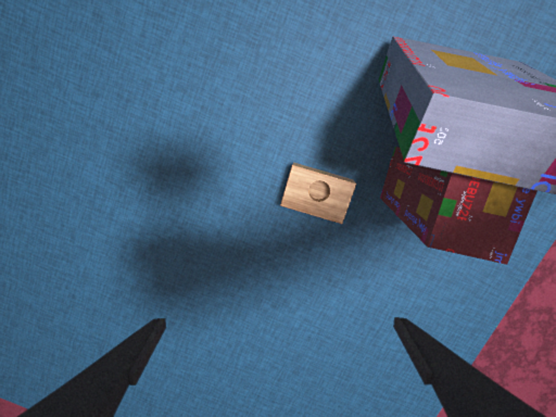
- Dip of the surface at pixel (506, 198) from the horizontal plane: 0 deg
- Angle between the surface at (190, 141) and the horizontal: 0 deg
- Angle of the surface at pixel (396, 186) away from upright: 0 deg
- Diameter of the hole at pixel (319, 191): 2.2 centimeters
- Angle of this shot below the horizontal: 75 deg
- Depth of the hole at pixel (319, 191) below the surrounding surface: 1.3 centimeters
